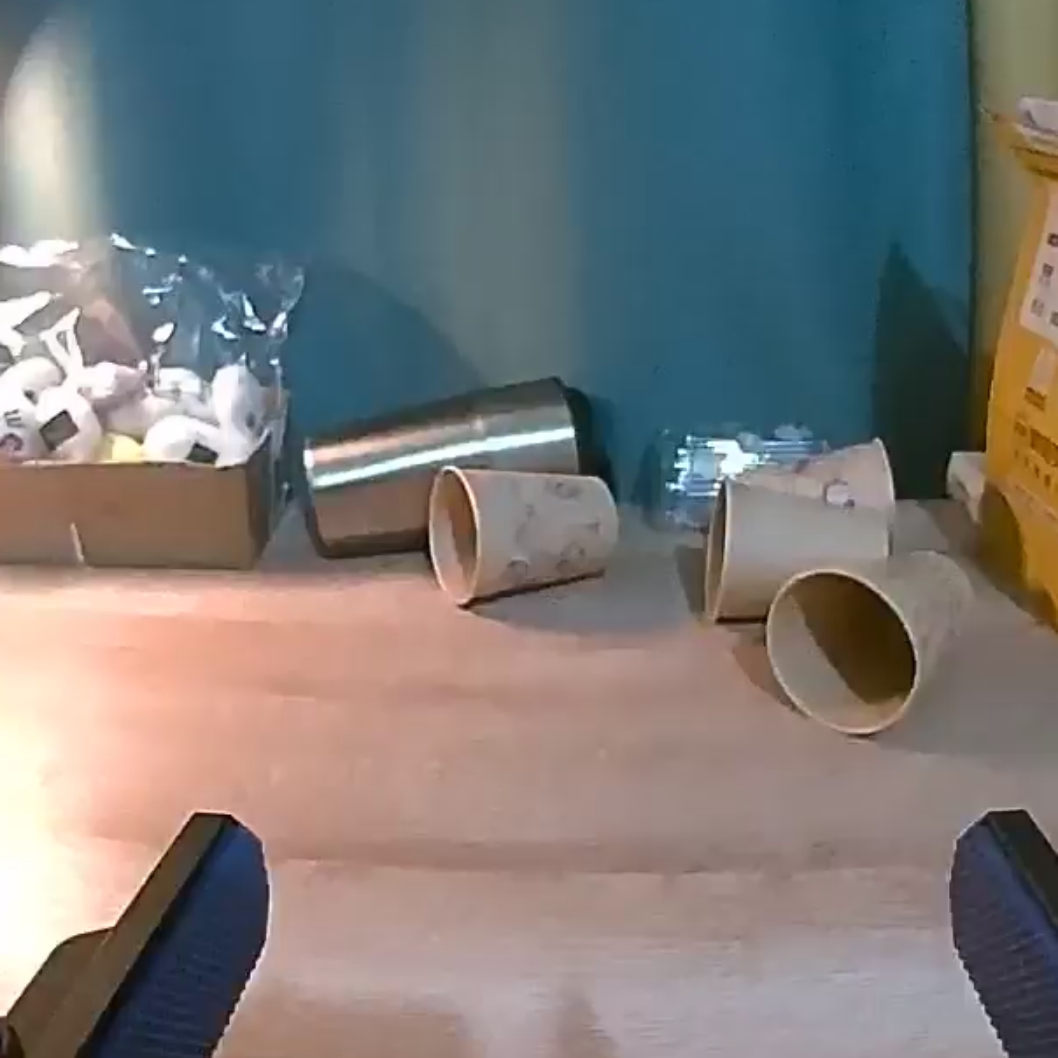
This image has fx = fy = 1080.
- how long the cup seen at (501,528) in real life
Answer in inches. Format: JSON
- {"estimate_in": 4}
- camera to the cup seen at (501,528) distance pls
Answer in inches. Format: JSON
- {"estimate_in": 21}
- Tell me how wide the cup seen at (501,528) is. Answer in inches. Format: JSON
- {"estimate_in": 2}
